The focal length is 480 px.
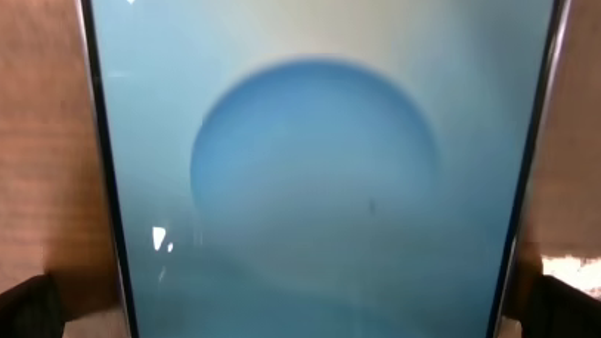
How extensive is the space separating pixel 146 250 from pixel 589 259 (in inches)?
3.43

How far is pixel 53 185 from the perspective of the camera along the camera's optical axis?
0.293 ft

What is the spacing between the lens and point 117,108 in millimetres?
80

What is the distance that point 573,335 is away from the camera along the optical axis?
8.2cm

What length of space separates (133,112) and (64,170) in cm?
2.0

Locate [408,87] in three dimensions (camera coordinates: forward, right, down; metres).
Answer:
(0.079, 0.018, -0.013)

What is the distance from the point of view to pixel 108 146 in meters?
0.084

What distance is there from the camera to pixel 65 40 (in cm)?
7.8

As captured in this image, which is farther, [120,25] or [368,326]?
[368,326]

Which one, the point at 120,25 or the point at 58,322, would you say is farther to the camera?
the point at 58,322

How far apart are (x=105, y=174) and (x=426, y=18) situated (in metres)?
0.062

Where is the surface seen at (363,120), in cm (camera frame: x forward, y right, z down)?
(8.0, 1.1, -0.8)

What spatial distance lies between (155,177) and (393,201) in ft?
0.140

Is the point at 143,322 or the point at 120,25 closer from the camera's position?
the point at 120,25

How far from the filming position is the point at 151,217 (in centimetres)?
8.9

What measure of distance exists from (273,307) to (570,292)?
0.054m

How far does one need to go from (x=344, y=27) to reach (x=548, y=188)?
5.0 centimetres

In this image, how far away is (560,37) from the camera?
0.078 metres

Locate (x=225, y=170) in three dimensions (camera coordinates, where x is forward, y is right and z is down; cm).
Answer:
(8.4, -1.3, 0.0)

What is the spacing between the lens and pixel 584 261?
9.7cm

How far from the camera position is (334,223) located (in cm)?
8.8
